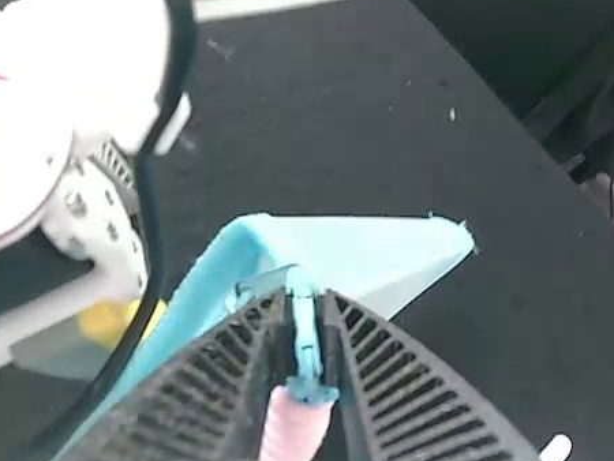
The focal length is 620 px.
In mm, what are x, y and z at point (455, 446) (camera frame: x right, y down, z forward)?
(21, 30, 88)

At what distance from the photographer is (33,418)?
0.976 feet

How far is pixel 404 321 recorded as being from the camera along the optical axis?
36.6 centimetres

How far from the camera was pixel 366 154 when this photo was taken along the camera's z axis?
0.41m

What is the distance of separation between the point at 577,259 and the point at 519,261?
1.83 inches

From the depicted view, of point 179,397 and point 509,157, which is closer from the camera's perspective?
point 179,397

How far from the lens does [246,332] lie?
0.385ft

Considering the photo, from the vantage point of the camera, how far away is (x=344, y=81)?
43.3 centimetres

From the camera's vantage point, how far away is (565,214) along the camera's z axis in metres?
0.43

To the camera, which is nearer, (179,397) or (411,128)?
(179,397)

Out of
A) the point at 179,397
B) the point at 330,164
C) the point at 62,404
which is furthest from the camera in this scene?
the point at 330,164

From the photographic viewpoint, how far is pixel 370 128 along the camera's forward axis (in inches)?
16.54

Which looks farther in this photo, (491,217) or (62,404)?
(491,217)

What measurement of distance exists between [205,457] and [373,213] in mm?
310

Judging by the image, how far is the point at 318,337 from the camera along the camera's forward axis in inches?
5.04

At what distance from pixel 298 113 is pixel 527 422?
23.7 centimetres

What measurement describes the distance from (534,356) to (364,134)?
0.18m

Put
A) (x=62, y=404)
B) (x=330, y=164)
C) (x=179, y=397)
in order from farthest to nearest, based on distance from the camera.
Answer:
(x=330, y=164) > (x=62, y=404) > (x=179, y=397)

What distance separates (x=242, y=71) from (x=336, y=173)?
3.74 inches

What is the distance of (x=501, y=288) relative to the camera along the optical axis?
1.282ft

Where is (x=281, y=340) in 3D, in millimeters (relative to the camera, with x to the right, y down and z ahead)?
(-5, 22, 124)

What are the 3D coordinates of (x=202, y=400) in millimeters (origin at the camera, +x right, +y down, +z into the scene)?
(-16, 26, 98)

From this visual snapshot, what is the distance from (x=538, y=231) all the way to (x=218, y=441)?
369mm
